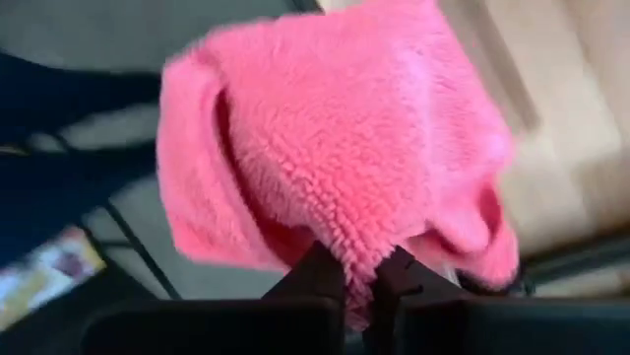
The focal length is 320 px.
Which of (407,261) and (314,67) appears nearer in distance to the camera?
(407,261)

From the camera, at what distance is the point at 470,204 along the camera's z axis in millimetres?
139

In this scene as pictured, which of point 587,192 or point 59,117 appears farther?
point 59,117

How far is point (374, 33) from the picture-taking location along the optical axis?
0.117m

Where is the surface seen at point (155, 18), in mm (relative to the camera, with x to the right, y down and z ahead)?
(-616, -601, 1185)

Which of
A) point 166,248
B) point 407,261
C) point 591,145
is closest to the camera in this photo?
point 407,261

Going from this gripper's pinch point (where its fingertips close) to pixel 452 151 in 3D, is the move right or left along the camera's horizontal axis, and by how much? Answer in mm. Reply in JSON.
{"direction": "right", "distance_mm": 42}

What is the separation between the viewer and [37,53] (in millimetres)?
1395

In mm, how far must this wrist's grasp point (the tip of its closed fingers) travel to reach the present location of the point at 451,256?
62

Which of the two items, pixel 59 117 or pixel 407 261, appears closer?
pixel 407 261

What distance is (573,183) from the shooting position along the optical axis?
0.224m

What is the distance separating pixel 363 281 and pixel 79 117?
946 mm

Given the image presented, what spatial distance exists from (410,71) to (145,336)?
109 mm

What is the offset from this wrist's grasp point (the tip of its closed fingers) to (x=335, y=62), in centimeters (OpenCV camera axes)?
(-0.5, -5.9, 0.1)

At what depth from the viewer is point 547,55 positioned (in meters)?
0.203

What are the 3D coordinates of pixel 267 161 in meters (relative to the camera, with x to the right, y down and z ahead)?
(-0.015, -0.005, 0.095)

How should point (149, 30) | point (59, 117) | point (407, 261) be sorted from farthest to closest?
point (149, 30)
point (59, 117)
point (407, 261)

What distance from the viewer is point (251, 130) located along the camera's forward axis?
0.321 feet

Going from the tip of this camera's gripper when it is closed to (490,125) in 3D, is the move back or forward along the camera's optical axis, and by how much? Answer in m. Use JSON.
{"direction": "forward", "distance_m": 0.023}

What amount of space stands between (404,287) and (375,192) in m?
0.033

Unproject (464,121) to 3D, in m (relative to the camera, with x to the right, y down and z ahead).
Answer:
(0.058, -0.023, 0.127)

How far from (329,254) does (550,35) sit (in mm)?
218

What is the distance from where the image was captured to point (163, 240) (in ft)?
4.740

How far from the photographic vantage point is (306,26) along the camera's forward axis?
119 millimetres

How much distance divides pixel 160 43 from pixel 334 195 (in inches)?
54.32

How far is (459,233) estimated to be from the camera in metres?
0.132

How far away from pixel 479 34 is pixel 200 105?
193 millimetres
